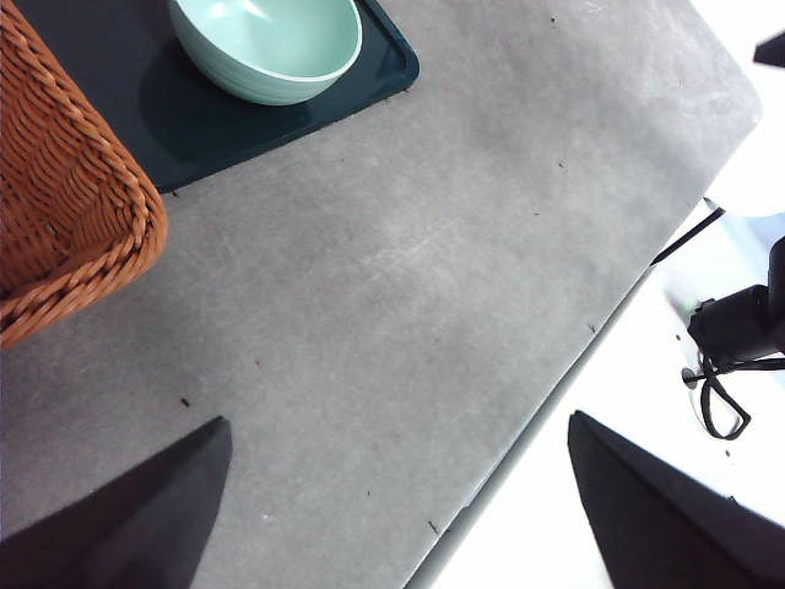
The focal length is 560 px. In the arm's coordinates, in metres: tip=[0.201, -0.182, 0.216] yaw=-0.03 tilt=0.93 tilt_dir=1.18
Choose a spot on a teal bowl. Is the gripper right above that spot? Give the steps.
Teal bowl: pixel (274, 52)
Where the gripper would land: (238, 524)
Error right in the image ≈ -0.019 m (measured parallel to the ground, though from here the point appears right of the landing spot)
Error up in the image ≈ 0.306 m
Image right, in the arm's axes = (cos(yaw), sin(yaw)) = (cos(-0.03), sin(-0.03)) = (1.000, -0.030)
Image up, in the arm's axes = (-sin(yaw), cos(yaw)) = (0.030, 1.000)
Move = error right × image right + error up × image up = -0.019 × (1.000, -0.030) + 0.306 × (0.030, 1.000) = (-0.010, 0.307) m
Goal = tip + move = (0.201, -0.182) + (-0.010, 0.307) = (0.191, 0.125) m
Length of the move = √((-0.010)² + 0.307²) = 0.307 m
Lined up (within 0.02 m)? 0.307 ≥ 0.02, so no
